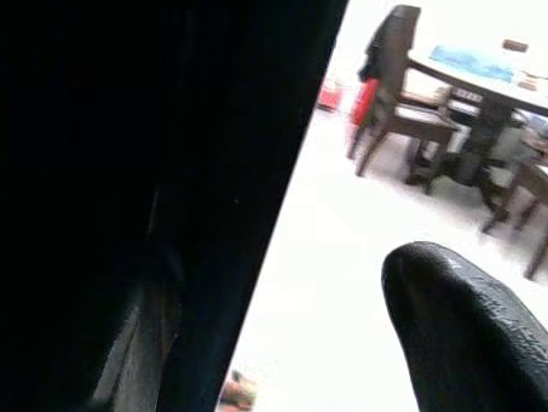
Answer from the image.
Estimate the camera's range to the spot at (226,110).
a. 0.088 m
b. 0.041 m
a
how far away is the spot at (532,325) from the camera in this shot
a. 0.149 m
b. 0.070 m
b
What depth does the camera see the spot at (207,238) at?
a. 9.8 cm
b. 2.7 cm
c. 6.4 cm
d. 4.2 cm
a
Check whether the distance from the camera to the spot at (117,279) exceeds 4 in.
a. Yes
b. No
b
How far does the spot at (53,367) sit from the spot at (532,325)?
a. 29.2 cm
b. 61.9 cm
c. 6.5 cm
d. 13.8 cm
c
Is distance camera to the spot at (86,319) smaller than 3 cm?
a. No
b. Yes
a
